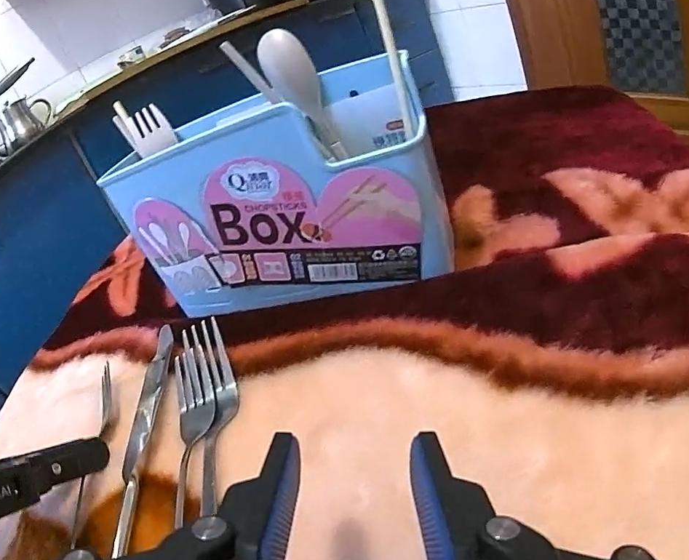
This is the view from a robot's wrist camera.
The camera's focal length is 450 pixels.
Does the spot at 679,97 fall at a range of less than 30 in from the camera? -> Nope
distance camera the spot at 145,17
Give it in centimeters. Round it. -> 112
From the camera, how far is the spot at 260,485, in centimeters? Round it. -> 9
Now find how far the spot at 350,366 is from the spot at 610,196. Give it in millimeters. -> 192
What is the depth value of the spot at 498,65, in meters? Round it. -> 1.35
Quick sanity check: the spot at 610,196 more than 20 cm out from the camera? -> Yep
